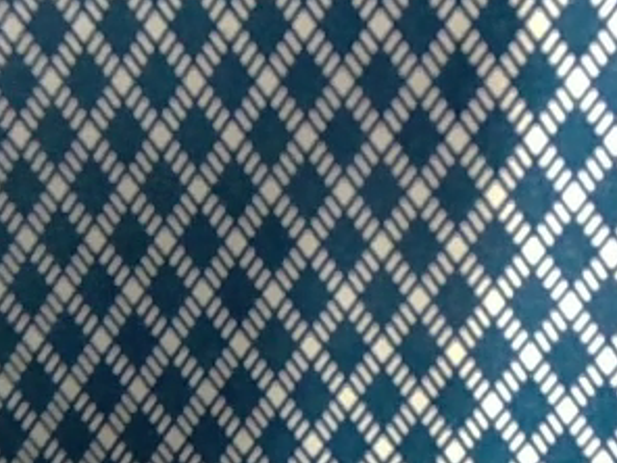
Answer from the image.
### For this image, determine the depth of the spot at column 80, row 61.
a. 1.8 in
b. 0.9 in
a

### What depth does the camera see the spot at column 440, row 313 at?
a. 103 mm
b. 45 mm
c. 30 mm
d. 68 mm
b

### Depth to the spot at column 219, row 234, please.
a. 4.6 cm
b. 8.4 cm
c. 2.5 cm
a

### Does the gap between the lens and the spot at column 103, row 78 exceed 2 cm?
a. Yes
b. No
a

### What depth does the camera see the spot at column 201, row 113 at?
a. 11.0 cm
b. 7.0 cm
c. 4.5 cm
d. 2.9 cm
c

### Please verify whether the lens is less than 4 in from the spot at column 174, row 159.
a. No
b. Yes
b

